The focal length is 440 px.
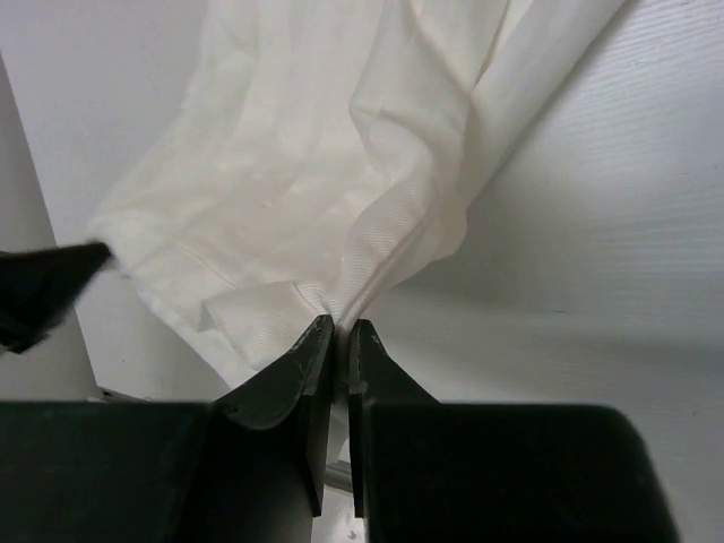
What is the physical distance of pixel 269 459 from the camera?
52mm

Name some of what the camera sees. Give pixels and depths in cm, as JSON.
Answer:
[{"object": "clothing", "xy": [307, 170], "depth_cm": 30.1}]

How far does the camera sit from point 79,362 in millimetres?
779

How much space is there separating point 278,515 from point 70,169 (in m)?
0.71

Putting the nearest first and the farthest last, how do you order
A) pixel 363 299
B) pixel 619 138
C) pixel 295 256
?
pixel 363 299
pixel 619 138
pixel 295 256

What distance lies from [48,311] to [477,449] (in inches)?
15.90

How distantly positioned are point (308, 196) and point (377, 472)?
0.28 meters

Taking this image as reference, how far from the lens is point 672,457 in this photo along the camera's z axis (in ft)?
0.83

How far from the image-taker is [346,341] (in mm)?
130

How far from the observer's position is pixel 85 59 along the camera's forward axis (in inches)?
20.76

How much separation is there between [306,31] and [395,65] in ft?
0.28

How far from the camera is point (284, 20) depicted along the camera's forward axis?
0.957 ft

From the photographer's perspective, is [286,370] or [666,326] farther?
[666,326]

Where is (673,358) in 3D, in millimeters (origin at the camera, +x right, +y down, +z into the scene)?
(171, 44, 241)

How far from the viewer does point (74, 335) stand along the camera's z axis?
0.77 metres

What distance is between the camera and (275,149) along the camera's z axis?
1.049 ft

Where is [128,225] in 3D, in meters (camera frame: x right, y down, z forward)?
(-0.187, -0.042, 0.351)

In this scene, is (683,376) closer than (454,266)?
Yes
